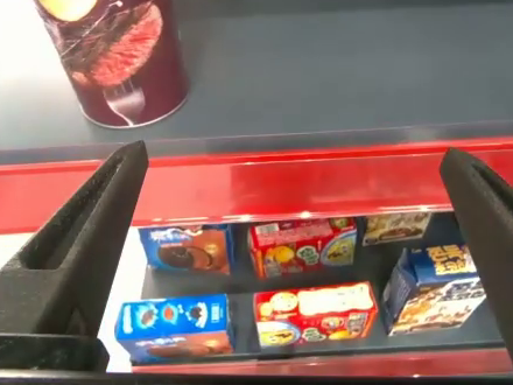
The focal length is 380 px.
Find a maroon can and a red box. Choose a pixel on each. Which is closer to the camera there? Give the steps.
Maroon can: at (104, 1), depth: about 17.2 cm
Red box: at (316, 314), depth: about 48.6 cm
Compare the depths: 17.2 < 48.6
Closer to the camera: maroon can
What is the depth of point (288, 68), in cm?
25.3
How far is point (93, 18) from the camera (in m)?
0.176
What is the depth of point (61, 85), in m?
0.255
